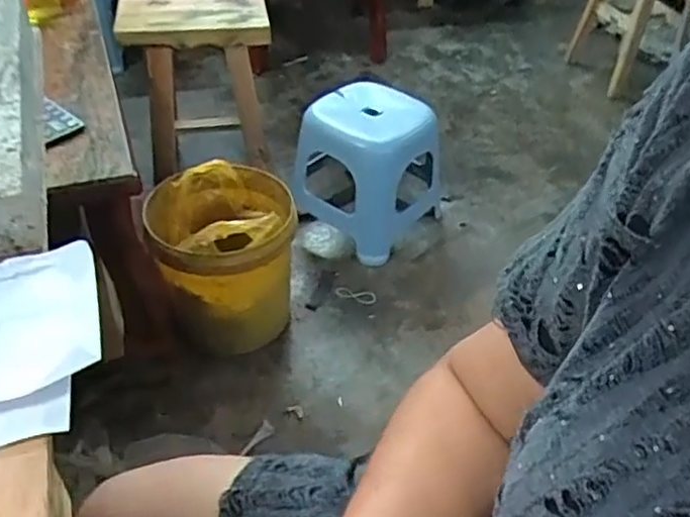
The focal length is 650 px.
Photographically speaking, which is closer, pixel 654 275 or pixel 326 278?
pixel 654 275

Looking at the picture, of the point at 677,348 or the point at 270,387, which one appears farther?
the point at 270,387

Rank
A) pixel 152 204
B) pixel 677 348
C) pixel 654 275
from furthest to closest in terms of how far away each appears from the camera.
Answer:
pixel 152 204 > pixel 654 275 > pixel 677 348

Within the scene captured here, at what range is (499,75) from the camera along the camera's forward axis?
2331mm

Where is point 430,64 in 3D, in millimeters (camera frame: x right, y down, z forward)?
(305, -690, 2285)

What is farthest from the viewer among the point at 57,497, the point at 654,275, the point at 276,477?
the point at 276,477

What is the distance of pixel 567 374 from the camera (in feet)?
0.822

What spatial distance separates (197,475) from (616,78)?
6.846ft

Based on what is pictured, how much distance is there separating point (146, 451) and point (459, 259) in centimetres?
80.9

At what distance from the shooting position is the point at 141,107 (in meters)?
2.133

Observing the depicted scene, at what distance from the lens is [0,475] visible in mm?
360

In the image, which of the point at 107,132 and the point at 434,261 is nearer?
the point at 107,132

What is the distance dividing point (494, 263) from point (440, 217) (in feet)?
0.602

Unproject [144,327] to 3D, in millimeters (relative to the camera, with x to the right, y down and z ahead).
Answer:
(-364, 127, 1210)

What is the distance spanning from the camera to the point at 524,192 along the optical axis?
5.929 ft

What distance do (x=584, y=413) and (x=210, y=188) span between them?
1130mm

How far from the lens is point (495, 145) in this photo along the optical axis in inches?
78.20

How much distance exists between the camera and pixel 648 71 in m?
2.255

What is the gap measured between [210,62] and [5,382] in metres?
1.627

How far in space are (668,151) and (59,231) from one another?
0.983 meters

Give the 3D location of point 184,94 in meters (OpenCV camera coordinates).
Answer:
(-0.484, -0.497, 1.996)

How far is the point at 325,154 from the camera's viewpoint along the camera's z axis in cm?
154.8

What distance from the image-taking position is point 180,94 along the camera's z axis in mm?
1991
